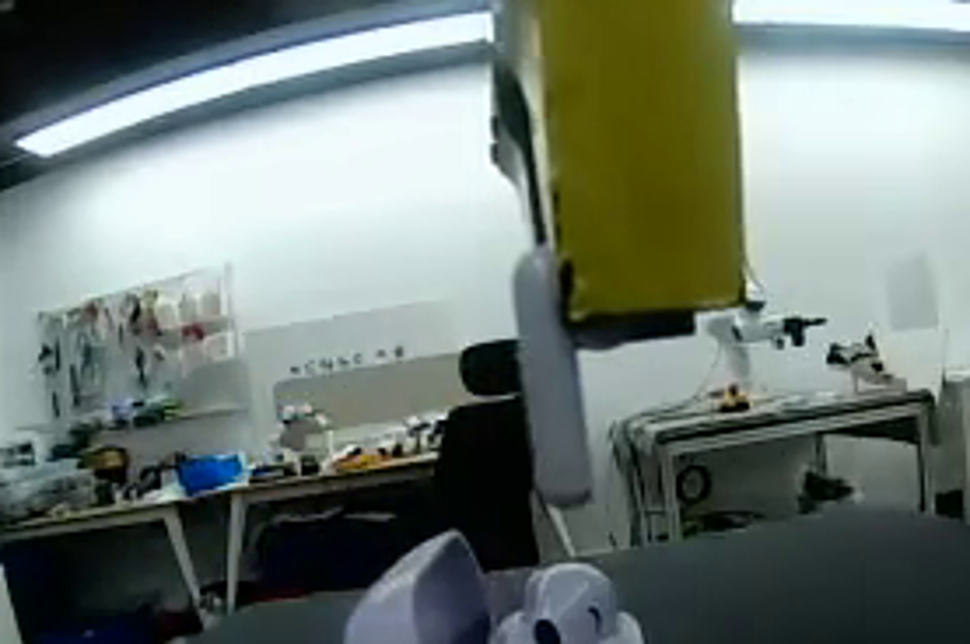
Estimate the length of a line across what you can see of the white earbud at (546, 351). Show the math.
Physical span ≈ 3.1 cm
Opposite edges: (531, 250), (570, 510)
Apparent span = √((570 - 531)² + (510 - 250)²) = 263 px
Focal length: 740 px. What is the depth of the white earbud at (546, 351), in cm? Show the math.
Depth = focal length × physical span / apparent span = 740 × 3.1 / 263 = 8.7 cm
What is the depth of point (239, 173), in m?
3.067
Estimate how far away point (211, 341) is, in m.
3.022
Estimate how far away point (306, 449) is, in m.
2.952
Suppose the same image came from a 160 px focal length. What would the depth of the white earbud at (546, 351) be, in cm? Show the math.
Depth = focal length × physical span / apparent span = 160 × 3.1 / 263 = 1.9 cm
